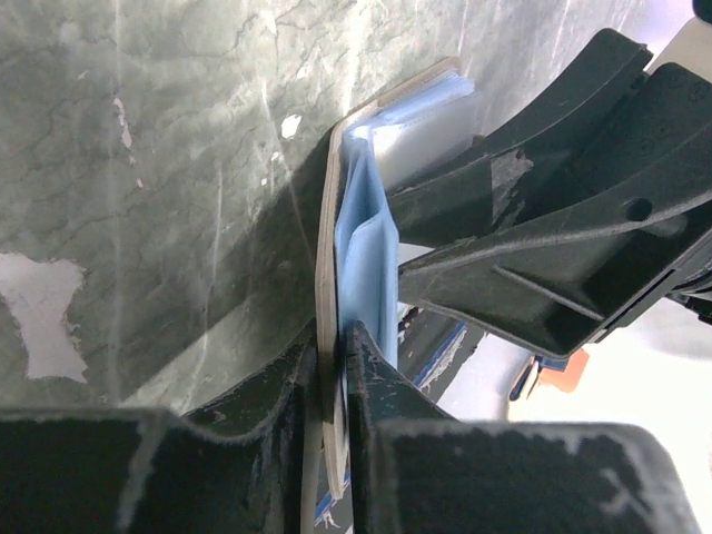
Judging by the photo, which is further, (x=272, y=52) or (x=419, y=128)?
(x=419, y=128)

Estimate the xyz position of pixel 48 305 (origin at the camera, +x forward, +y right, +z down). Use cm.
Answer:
(10.5, -6.8, 0.8)

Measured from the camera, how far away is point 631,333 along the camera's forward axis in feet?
3.327

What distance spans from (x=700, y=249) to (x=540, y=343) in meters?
0.062

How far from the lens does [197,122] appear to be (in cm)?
11.9

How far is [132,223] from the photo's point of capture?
11.4cm

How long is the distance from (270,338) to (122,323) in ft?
0.201

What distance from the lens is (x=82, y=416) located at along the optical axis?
0.112 feet

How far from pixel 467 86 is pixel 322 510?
223mm

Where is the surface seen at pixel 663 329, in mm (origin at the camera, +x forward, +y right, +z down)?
(976, 630, 129)

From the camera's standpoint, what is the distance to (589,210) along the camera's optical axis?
0.154 metres

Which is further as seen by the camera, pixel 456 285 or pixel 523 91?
pixel 523 91

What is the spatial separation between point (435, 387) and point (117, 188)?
273 mm

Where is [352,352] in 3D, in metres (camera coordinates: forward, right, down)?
(0.115, -0.001, 0.020)

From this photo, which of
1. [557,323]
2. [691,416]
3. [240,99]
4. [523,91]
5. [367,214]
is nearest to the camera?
[240,99]

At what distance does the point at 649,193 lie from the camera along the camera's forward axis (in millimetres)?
149

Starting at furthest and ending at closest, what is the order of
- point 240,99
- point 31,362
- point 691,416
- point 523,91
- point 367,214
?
point 691,416, point 523,91, point 367,214, point 240,99, point 31,362

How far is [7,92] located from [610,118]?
7.46 inches

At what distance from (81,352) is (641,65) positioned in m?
0.201

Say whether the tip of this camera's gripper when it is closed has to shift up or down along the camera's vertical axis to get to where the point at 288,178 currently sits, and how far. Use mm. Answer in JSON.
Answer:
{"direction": "up", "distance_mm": 46}

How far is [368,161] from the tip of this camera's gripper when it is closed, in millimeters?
55

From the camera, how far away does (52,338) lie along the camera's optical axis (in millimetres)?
108

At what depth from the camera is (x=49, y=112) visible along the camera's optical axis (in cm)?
9.2

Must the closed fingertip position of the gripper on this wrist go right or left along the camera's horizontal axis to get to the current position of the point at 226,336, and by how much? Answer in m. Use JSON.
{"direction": "left", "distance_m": 0.036}

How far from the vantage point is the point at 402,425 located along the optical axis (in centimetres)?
3.4

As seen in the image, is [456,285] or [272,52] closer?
[272,52]

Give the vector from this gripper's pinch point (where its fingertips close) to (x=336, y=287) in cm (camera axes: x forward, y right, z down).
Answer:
(-1.2, 0.1, -1.3)
